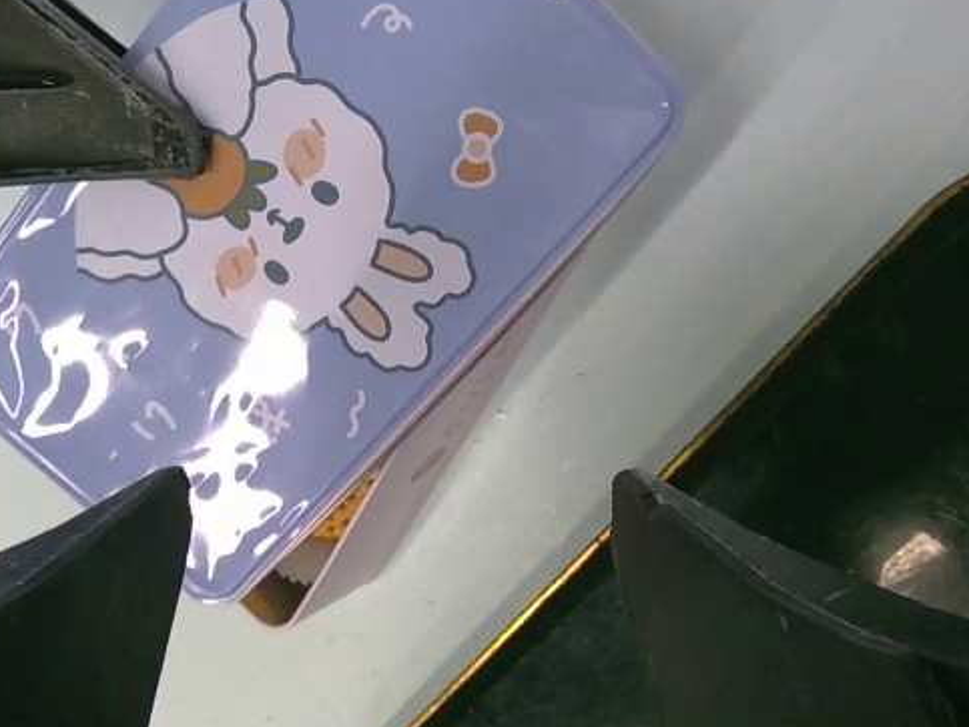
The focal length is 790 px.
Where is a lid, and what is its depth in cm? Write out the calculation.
Position in the image: (432, 111)
Opposite edges: (129, 59), (468, 364)
Span in the image = sqrt((468 - 129)^2 + (364 - 59)^2) = 456 px
Physical span: about 11.4 cm
Distance = focal length * physical span / span in the image = 790 * 11.4 / 456 = 19.8 cm
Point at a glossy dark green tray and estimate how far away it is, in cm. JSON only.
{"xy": [879, 450], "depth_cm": 21.1}
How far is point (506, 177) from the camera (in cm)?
18.4
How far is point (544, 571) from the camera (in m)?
0.261
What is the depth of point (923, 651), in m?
0.066
